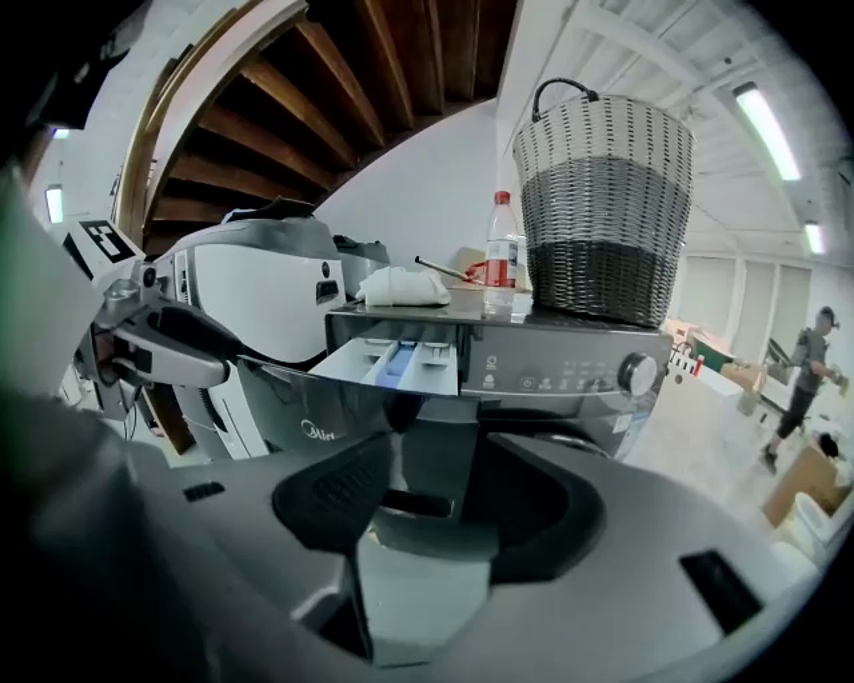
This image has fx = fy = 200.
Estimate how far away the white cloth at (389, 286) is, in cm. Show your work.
Actual size ≈ 13.7 cm
Edges: (359, 288), (443, 285)
Apparent size = sqrt((443 - 359)^2 + (288 - 285)^2) = 84 px
Depth = focal length * actual size / apparent size = 200 * 13.7 / 84 = 32.6 cm
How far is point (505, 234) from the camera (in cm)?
34.1
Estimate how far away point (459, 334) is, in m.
0.24
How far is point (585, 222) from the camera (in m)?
0.27
